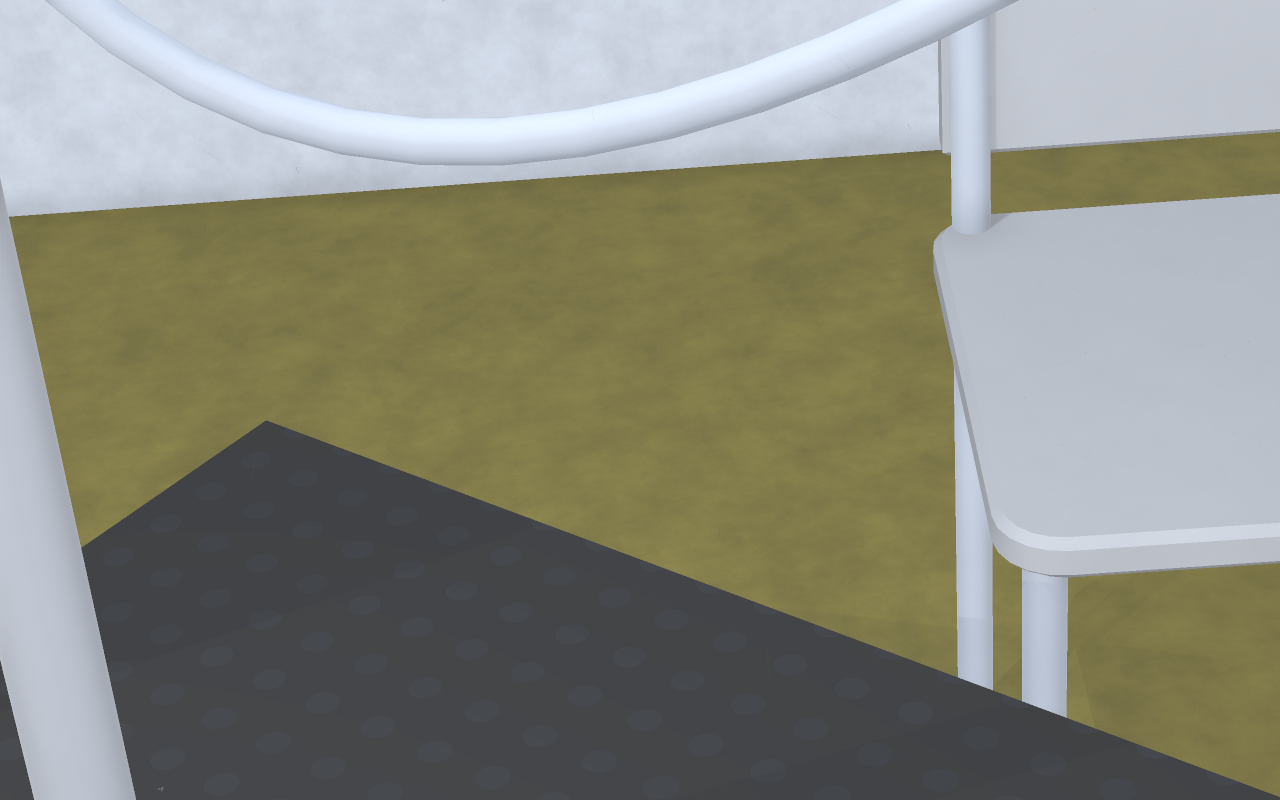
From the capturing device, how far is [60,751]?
2.492ft

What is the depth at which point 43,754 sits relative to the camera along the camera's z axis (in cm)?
76.1

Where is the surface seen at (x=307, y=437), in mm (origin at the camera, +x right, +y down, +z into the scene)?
(-129, 15, 1079)

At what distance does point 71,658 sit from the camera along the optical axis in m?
0.746

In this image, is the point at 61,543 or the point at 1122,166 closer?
the point at 61,543

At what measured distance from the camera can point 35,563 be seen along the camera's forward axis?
0.727 metres

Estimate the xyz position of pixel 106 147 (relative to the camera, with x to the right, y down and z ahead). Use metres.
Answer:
(-0.591, -0.280, 3.082)

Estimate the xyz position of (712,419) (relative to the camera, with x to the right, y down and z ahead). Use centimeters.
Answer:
(6.9, 1.9, 266.5)

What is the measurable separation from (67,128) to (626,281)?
66.4cm

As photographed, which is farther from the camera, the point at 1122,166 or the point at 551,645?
the point at 1122,166

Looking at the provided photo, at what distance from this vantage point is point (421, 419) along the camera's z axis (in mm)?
2702

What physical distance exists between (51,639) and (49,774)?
4.7 centimetres

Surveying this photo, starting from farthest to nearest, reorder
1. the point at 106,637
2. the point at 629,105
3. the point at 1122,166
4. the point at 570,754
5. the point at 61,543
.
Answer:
the point at 1122,166 → the point at 106,637 → the point at 570,754 → the point at 61,543 → the point at 629,105

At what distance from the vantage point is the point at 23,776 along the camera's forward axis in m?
0.915

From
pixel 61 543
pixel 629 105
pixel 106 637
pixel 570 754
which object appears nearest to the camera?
pixel 629 105

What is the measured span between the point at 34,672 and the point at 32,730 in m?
0.021

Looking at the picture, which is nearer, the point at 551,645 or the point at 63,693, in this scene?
the point at 63,693

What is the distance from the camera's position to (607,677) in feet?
3.076

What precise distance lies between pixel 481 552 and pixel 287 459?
10.4 centimetres

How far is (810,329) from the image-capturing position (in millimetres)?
2793

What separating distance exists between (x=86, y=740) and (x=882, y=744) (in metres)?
0.268

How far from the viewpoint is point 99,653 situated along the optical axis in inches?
29.78

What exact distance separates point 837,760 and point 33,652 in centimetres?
27.5
